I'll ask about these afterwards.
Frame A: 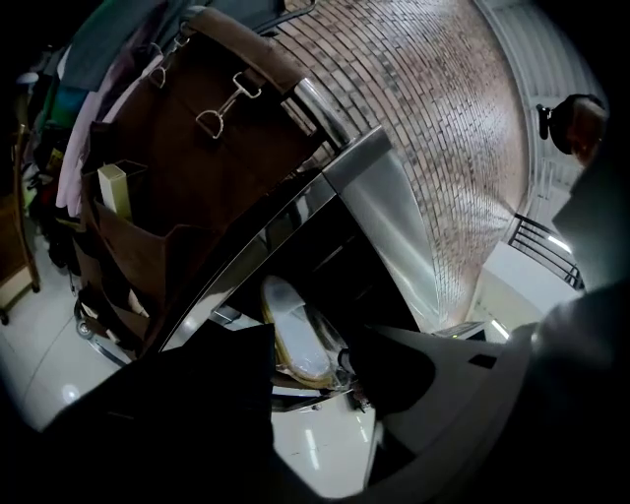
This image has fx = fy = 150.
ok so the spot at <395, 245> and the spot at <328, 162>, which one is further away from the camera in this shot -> spot at <395, 245>
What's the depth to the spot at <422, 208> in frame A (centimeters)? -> 77.9
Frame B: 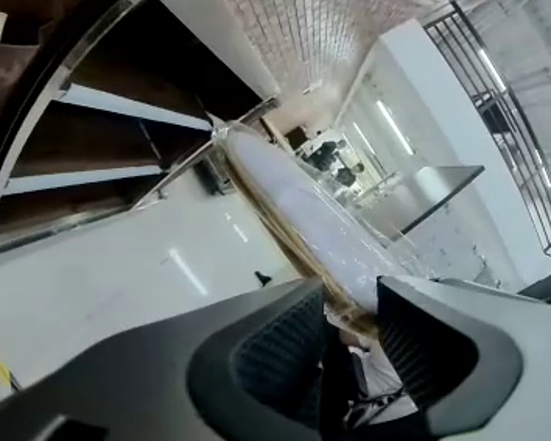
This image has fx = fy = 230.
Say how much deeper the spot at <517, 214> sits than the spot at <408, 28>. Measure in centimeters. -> 34.3
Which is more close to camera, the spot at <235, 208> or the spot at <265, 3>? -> spot at <265, 3>
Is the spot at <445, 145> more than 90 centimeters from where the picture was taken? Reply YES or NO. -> YES
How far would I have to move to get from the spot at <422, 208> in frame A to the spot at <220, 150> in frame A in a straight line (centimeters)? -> 103.4
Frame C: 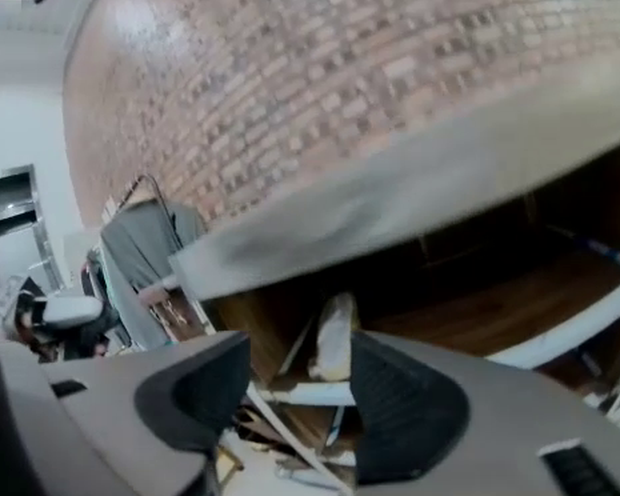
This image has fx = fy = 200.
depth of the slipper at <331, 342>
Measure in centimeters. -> 38.7
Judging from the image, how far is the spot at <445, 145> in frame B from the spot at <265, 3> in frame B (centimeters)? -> 269.7
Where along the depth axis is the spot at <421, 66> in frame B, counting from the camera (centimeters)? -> 200.4
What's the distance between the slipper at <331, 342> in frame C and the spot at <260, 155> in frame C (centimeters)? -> 67.0
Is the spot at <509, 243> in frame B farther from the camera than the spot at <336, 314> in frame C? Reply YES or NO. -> YES
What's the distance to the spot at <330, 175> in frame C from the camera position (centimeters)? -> 16.0
